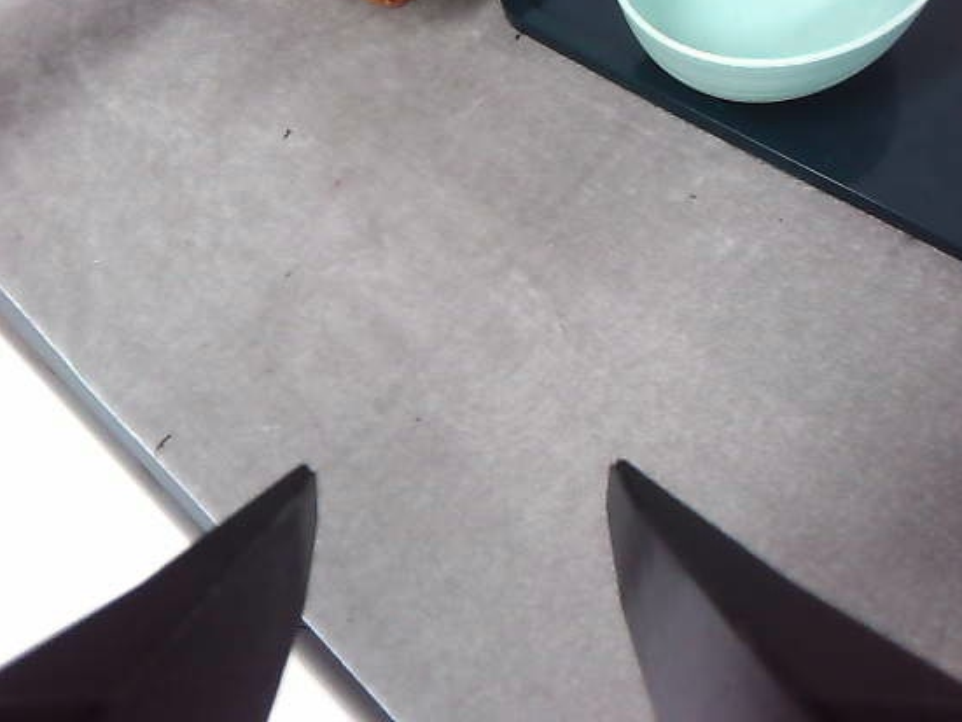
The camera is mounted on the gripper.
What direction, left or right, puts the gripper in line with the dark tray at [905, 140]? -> right
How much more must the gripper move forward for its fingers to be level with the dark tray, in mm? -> 200 millimeters
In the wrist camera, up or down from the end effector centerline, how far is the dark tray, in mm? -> up: 19 millimeters
